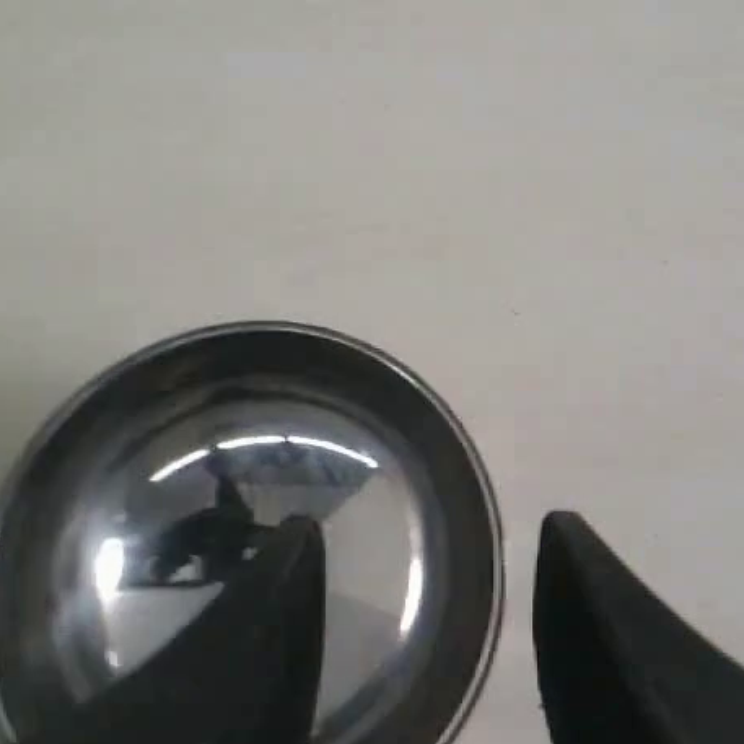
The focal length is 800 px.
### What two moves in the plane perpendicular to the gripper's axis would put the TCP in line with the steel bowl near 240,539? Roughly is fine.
It's 6 centimetres to the left and 8 centimetres down in the gripper's frame.

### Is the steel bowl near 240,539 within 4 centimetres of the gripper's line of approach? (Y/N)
N

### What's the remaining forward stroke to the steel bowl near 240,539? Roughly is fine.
About 13 centimetres, forward only.

